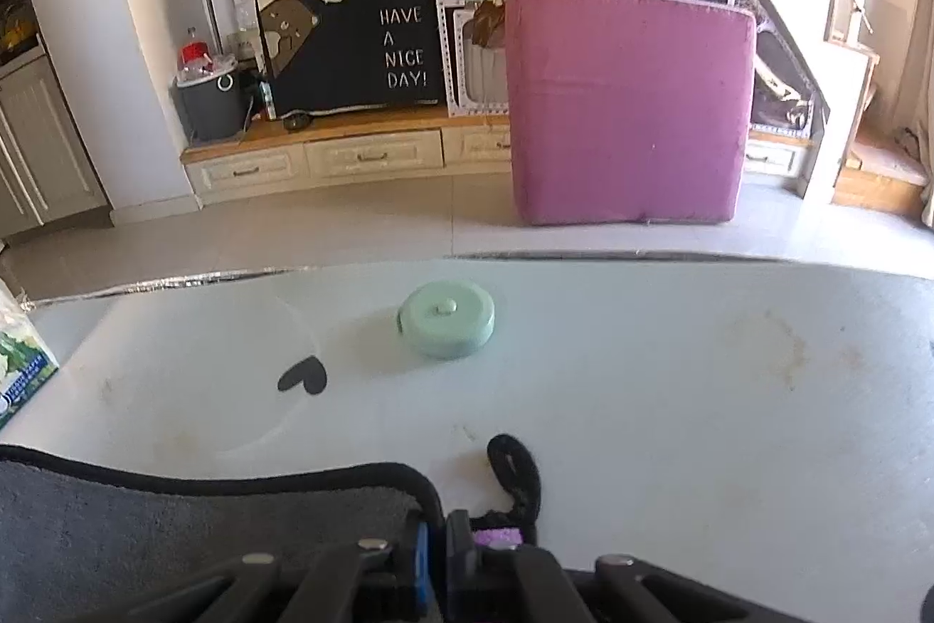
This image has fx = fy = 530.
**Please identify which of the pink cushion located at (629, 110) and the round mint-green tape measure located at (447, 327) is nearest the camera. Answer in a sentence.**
Between the round mint-green tape measure located at (447, 327) and the pink cushion located at (629, 110), the nearer to the camera turns out to be the round mint-green tape measure.

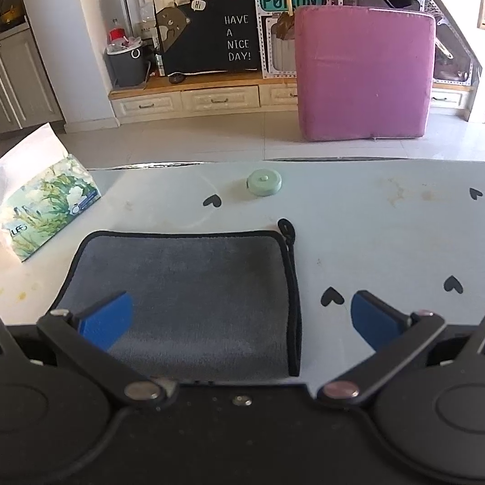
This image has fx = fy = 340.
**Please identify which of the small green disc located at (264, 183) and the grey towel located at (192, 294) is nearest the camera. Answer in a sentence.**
Between the grey towel located at (192, 294) and the small green disc located at (264, 183), the nearer to the camera turns out to be the grey towel.

